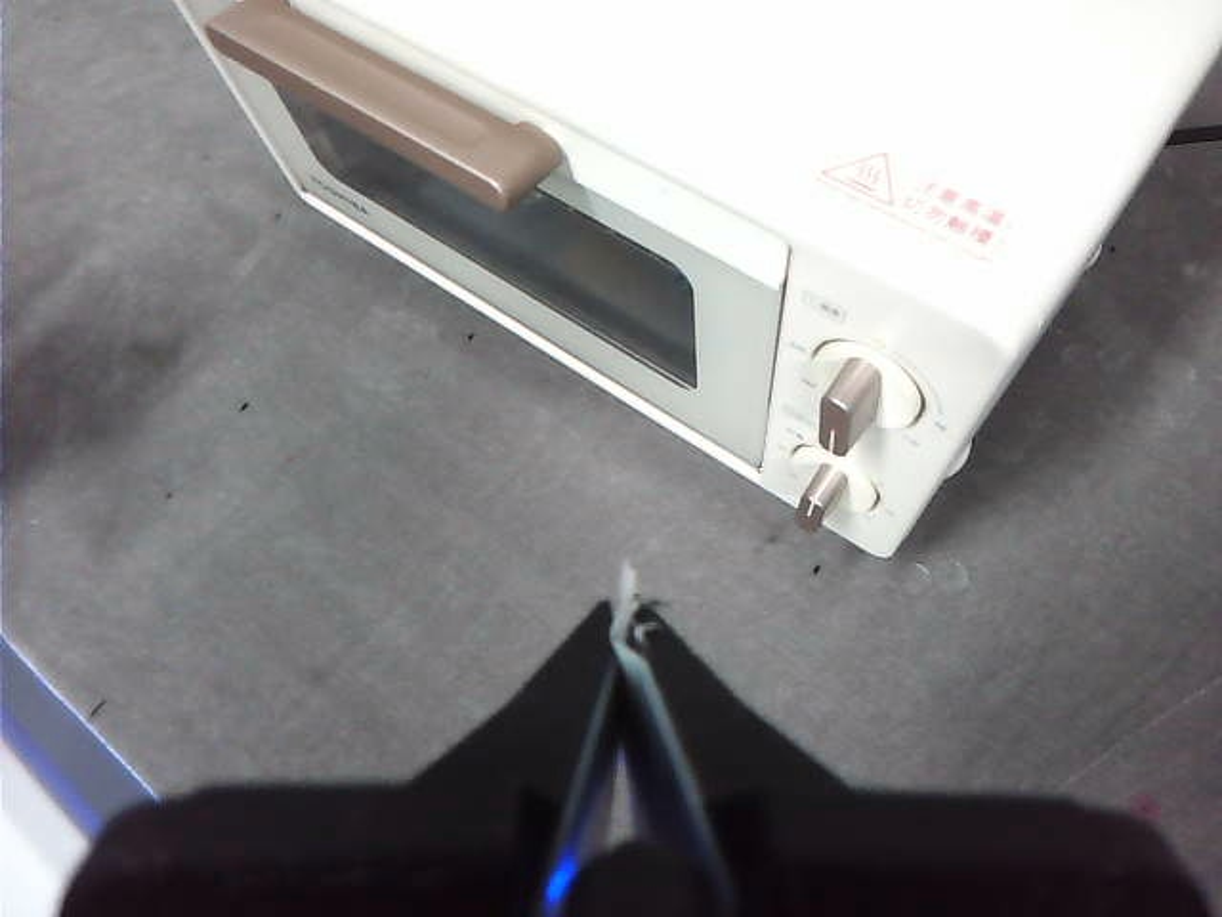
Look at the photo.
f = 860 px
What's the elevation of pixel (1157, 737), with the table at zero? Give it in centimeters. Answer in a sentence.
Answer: It's 0.0 cm up.
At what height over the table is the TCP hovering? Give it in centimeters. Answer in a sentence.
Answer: I'd estimate 25.5 cm.
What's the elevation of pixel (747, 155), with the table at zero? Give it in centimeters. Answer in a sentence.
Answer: Its height is 20.0 cm.
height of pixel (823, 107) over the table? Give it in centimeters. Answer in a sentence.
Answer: Its height is 20.1 cm.
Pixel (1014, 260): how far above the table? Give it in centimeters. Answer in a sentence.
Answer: It's 20.1 cm up.
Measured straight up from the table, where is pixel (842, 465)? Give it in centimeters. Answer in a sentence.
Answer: It's 9.6 cm up.
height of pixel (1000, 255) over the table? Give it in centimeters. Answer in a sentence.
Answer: It's 20.1 cm up.
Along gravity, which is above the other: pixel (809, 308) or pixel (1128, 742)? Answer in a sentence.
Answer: Pixel (809, 308) is higher.
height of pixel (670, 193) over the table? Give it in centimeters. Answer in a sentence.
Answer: It's 18.8 cm up.
